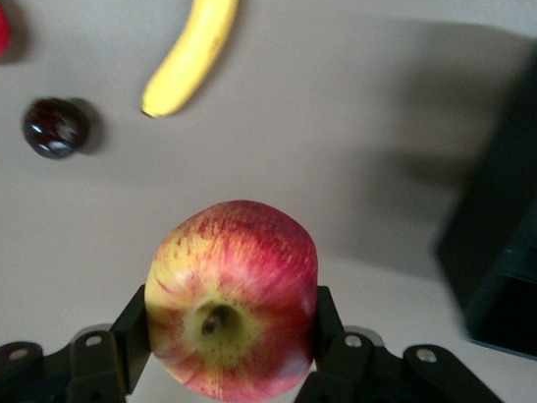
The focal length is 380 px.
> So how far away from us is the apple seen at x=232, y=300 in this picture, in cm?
12.2 cm from the camera.
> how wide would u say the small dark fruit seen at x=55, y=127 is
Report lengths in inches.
Something like 2.4 in.
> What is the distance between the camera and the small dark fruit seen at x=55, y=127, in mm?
Looks like 362 mm.
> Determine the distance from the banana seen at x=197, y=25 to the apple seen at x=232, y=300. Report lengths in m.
Roughly 0.269 m.
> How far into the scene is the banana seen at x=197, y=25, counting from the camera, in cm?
I'd say 32.8 cm.
